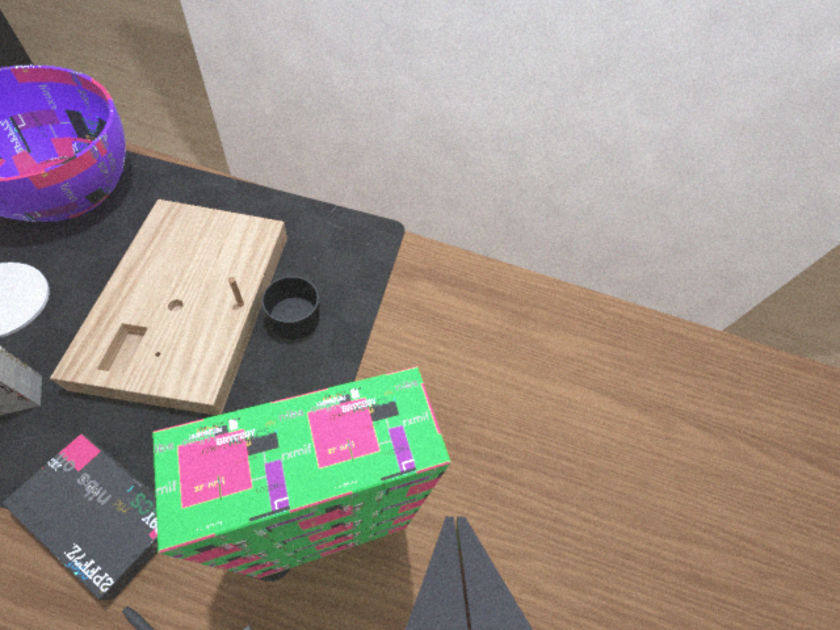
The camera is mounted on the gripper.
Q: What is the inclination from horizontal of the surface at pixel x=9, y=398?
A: 90°
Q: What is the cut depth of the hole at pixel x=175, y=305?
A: 1.1 cm
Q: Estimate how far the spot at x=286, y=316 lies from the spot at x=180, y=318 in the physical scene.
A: 9.6 cm
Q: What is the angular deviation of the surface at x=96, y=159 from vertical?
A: 3°
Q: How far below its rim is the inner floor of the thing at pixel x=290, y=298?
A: 3.4 cm
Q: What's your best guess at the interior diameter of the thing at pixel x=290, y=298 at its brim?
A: 5.0 cm
